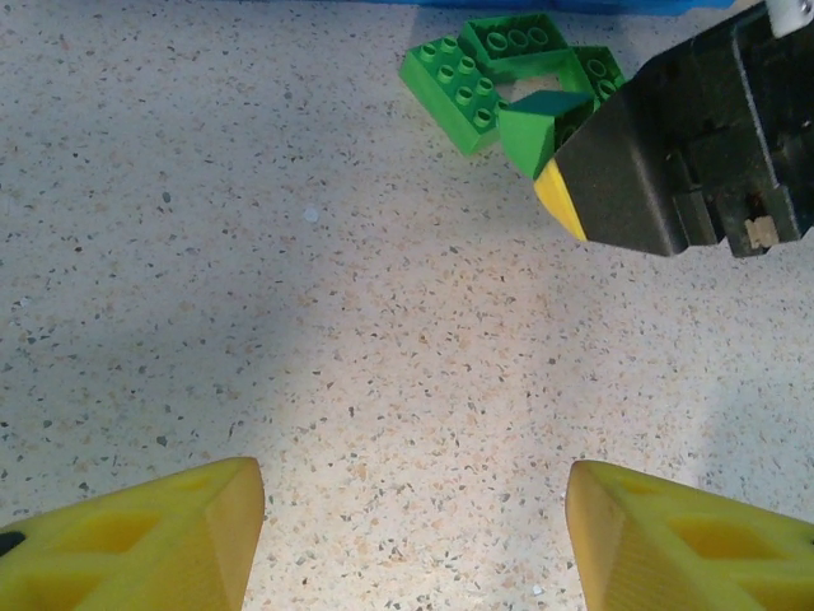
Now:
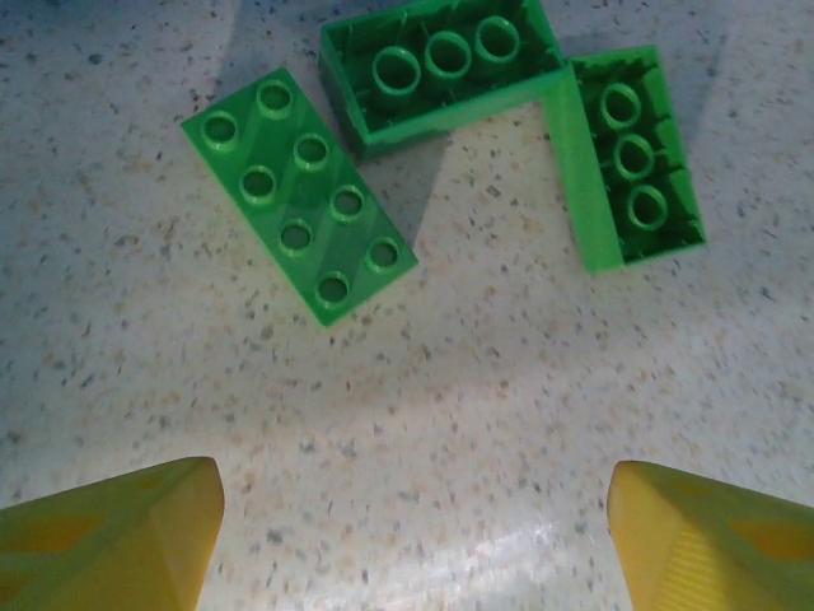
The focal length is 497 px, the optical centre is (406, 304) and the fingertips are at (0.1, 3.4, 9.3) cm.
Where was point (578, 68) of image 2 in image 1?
[575, 50]
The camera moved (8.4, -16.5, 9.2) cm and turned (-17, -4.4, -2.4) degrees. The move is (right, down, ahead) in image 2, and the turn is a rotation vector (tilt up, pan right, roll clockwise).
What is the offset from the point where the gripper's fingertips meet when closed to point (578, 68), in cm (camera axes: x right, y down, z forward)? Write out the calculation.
In image 1: (575, 50)
Lens distortion: small
Without the rotation = (575, 50) rotated by (17, 4.4, 2.4) degrees = (684, -181)
Shift in y = -181 − 68 = -249 px
Pixels from centre = -181 − 304 = -485 px
Depth = (focal length × move down − pixels from centre × move ahead) / shift = (497 × (-16.5) − (-485) × 9.2) / (-249) = (-8200.5 − (-4462)) / (-249) = -3738.5 / (-249) = 15.0 cm
Right of the camera = (x − centre x) × depth / focal length = (578 − 406) × 15.0 / 497 = 5.2 cm
Down from the camera = (y − centre y) × depth / focal length = (68 − 304) × 15.0 / 497 = -7.1 cm
Offset = (right, down, depth) − fingertips = (5.2, -7.1, 15.0) − (0.1, 3.4, 9.3) = (5.1, -10.5, 5.7) cm
Between the fingers? no
